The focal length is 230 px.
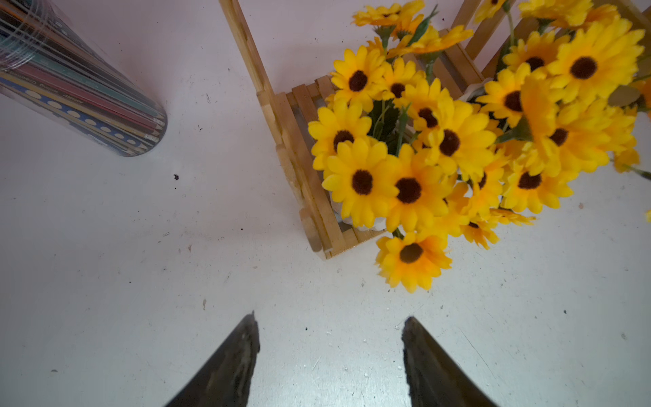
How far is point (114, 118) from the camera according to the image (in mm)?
251

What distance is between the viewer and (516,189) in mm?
139

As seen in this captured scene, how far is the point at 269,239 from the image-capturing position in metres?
0.27

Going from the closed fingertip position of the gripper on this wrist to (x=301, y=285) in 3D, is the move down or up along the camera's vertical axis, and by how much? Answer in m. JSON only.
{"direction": "down", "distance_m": 0.041}

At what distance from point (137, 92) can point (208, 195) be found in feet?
0.46

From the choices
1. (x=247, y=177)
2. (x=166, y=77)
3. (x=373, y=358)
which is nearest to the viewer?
(x=373, y=358)

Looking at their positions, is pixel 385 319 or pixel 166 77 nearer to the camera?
pixel 385 319

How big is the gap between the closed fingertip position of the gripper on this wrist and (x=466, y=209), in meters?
0.09

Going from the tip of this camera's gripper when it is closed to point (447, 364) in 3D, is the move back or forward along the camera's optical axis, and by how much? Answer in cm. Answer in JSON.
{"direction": "back", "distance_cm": 2.5}

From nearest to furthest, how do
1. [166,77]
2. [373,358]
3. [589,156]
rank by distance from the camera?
1. [589,156]
2. [373,358]
3. [166,77]

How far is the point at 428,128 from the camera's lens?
114 mm

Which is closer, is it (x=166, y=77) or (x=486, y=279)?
(x=486, y=279)

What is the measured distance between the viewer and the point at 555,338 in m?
0.25

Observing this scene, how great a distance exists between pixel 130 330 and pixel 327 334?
8.62 inches

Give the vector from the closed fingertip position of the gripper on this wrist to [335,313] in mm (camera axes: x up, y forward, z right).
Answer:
(-68, 158, 9)

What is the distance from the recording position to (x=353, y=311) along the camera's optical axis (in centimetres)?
25.4

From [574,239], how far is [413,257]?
302mm

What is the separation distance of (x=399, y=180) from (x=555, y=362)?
0.997ft

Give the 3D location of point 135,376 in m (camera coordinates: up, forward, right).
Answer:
(-0.175, 0.240, -0.203)

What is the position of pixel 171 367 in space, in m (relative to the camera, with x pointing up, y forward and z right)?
(-0.167, 0.242, -0.166)

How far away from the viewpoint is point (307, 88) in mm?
306

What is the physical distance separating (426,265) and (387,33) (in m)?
0.12

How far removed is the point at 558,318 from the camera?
9.89 inches

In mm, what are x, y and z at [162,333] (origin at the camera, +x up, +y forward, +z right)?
(-137, 250, -182)

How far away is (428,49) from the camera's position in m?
0.12

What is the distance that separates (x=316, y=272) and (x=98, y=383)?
0.25 m
